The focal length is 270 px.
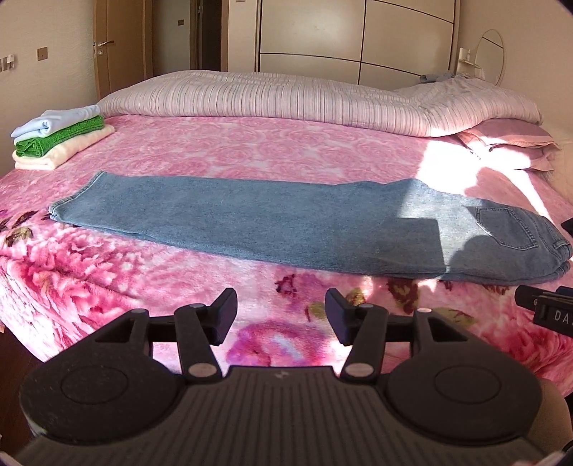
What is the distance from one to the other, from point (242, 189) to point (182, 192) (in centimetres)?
9.5

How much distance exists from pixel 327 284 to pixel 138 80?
232.7 cm

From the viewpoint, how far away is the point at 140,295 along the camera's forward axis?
250 millimetres

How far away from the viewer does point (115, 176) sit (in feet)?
1.404

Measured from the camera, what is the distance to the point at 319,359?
21.6 cm

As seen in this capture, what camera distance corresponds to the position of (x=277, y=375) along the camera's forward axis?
0.061 meters

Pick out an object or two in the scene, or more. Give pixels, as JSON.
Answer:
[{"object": "pink pillow", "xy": [508, 142]}]

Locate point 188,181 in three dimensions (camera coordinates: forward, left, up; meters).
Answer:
(0.425, 0.159, 0.085)

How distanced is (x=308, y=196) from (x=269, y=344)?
248 mm

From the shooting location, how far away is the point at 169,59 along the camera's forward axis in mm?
2247

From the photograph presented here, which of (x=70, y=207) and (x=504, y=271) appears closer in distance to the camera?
(x=504, y=271)

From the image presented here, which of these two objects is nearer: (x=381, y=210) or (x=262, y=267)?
(x=262, y=267)

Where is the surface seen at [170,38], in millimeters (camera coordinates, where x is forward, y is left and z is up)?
(2106, 1187, 2032)

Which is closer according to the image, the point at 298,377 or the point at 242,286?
the point at 298,377

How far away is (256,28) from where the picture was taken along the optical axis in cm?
161.9

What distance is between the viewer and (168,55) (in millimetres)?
2219

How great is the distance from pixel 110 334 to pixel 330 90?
974mm

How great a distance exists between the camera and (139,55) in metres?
1.632
